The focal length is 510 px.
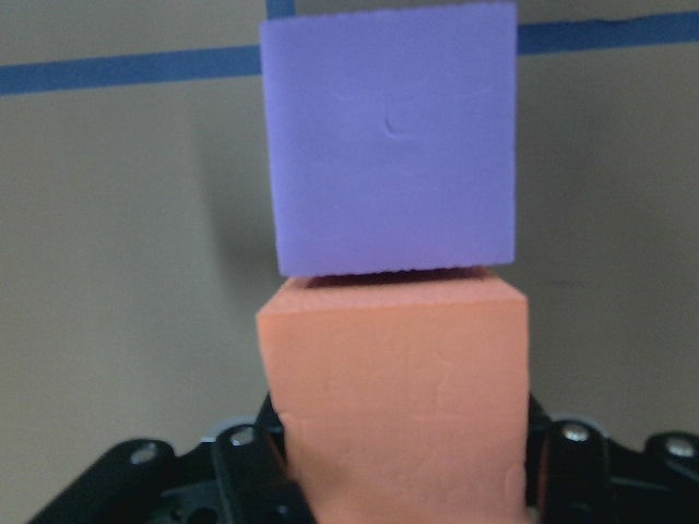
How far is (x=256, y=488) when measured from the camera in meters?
0.089

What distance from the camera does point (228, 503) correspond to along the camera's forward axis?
0.284ft

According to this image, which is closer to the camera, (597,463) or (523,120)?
(597,463)

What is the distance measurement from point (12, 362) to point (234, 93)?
135mm

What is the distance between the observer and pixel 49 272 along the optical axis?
190 mm

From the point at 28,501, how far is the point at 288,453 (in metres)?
0.155

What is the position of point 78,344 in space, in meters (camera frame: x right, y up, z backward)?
(-0.106, -0.032, -0.193)

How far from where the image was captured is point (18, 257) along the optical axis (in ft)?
0.619

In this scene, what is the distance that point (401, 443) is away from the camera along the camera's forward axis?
114 mm

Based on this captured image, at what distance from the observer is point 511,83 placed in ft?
0.339

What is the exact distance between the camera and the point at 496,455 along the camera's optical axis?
113 millimetres

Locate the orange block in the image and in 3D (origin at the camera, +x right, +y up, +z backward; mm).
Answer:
(399, 399), at (10, -31, -112)

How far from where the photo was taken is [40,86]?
0.589 ft

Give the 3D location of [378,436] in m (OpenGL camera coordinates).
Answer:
(0.005, -0.040, -0.114)

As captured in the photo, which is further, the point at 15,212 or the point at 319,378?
the point at 15,212

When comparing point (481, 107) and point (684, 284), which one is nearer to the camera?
point (481, 107)

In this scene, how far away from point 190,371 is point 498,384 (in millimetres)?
124

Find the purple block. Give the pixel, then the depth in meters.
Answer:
[393,143], 0.106 meters

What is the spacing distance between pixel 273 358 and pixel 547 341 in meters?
0.118
